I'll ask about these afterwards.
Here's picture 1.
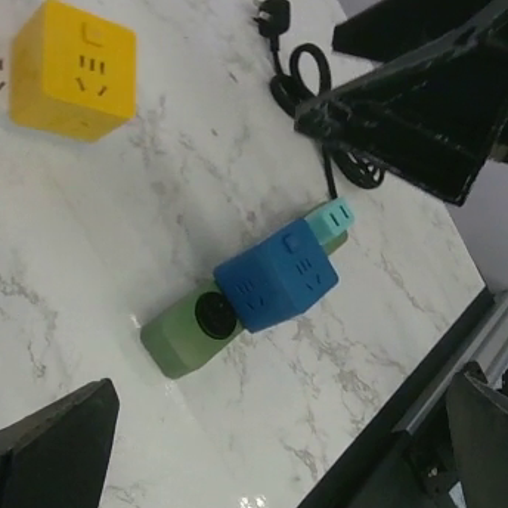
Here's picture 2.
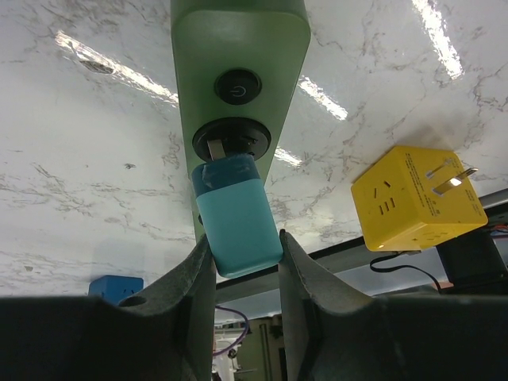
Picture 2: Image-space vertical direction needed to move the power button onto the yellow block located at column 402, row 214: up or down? Down.
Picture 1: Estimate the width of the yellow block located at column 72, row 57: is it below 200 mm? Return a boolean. True
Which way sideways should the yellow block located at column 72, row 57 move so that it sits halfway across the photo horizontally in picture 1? Right.
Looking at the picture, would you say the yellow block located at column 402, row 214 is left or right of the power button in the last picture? Right.
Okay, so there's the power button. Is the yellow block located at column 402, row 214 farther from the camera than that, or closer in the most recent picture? Farther.
